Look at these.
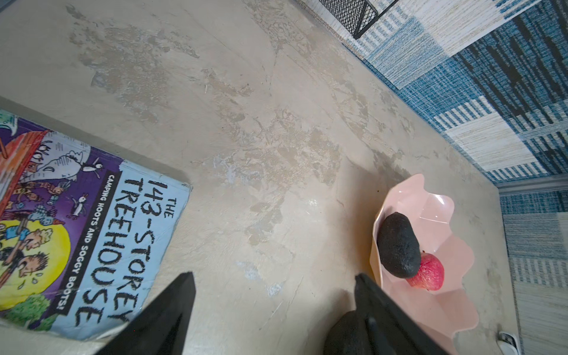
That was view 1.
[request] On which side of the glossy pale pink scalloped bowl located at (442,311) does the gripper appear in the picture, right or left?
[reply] left
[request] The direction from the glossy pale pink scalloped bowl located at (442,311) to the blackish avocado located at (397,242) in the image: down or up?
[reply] up
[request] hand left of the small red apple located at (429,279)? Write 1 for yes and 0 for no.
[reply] 1
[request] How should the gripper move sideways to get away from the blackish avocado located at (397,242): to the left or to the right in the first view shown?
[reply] left
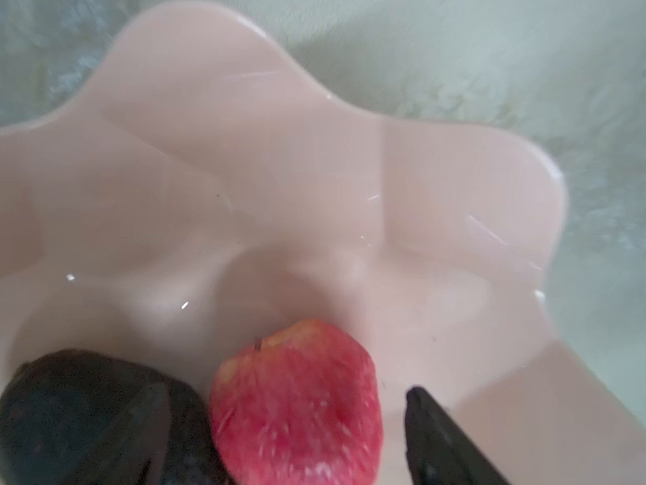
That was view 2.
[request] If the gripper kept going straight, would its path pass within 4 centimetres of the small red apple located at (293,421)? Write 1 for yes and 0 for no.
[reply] 1
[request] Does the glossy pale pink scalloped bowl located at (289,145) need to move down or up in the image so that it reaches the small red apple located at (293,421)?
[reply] down
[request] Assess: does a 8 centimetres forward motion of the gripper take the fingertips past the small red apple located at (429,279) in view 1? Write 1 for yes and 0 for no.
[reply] 0
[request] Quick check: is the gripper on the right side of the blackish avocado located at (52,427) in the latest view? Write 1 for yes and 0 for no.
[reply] 1
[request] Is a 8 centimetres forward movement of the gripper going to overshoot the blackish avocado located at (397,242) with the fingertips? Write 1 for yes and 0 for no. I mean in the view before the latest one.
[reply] 0
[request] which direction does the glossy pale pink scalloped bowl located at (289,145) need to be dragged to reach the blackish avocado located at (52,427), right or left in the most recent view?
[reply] left
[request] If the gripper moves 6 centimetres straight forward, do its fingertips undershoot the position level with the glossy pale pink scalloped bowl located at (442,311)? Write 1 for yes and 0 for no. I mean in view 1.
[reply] 1
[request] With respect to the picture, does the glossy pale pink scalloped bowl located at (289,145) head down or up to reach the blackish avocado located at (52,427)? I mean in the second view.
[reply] down
